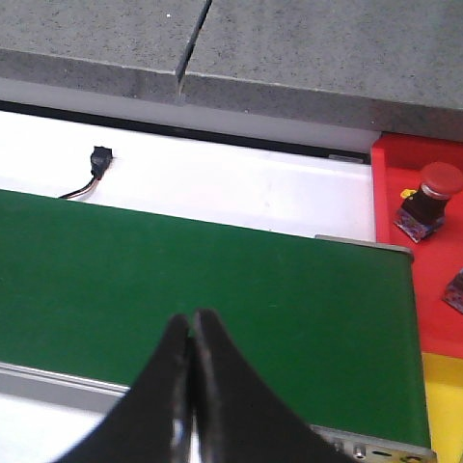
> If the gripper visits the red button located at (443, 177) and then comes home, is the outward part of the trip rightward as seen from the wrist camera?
yes
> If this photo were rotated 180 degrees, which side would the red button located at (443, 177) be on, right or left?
left
